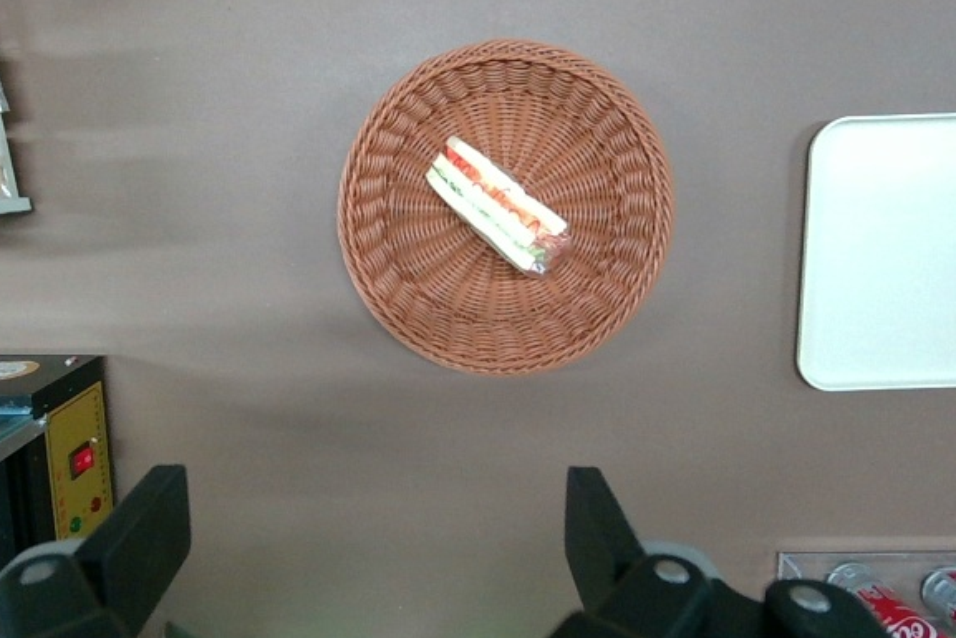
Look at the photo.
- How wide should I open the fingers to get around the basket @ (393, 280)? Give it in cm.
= 29.0
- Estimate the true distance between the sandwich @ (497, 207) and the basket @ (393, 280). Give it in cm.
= 13.1
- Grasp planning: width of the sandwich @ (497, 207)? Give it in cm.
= 5.1
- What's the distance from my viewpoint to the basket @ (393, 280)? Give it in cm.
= 60.6
